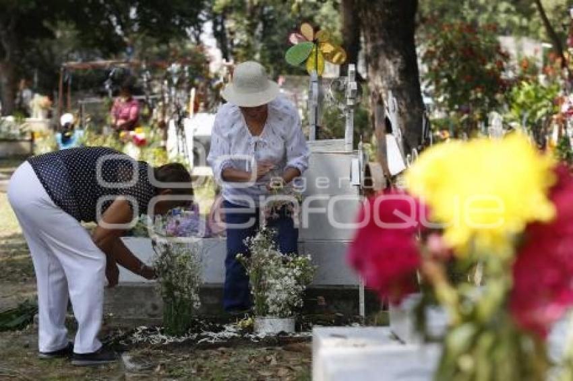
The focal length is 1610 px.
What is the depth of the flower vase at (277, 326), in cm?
996.6
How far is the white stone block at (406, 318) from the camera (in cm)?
484.8
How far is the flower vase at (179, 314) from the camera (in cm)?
999.1
